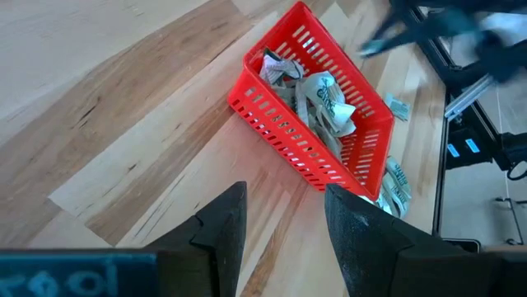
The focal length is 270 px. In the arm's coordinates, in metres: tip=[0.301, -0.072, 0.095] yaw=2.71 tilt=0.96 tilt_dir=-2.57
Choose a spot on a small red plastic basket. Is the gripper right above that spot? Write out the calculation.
Small red plastic basket: pixel (299, 40)
Going straight down, the gripper lands at: (192, 226)
Error right in the picture ≈ 0.070 m
Error up in the picture ≈ 0.178 m
Picture right, in the arm's axes = (cos(yaw), sin(yaw)) = (cos(2.71), sin(2.71)) = (-0.908, 0.418)
Picture up, in the arm's axes = (-sin(yaw), cos(yaw)) = (-0.418, -0.908)
Move = error right * picture right + error up * picture up = 0.070 * (-0.908, 0.418) + 0.178 * (-0.418, -0.908) = (-0.138, -0.132) m
New position = tip + move = (0.301, -0.072) + (-0.138, -0.132) = (0.163, -0.204) m
Length of the move = sqrt((-0.138)^2 + (-0.132)^2) = 0.191 m
Lined up (within 0.02 m)? 0.191 >= 0.02, so no
